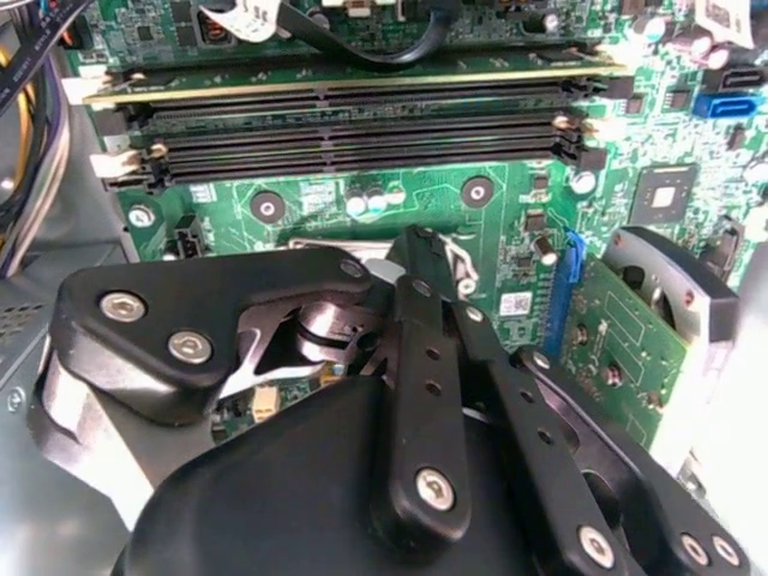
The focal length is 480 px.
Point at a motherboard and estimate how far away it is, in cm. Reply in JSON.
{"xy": [564, 123], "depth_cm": 15.2}
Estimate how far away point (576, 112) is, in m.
0.15
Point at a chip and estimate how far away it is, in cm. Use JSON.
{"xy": [665, 186], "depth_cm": 17.6}
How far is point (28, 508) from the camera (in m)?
0.12
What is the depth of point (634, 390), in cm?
15.0
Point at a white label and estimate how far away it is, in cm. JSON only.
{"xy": [516, 303], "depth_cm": 20.1}
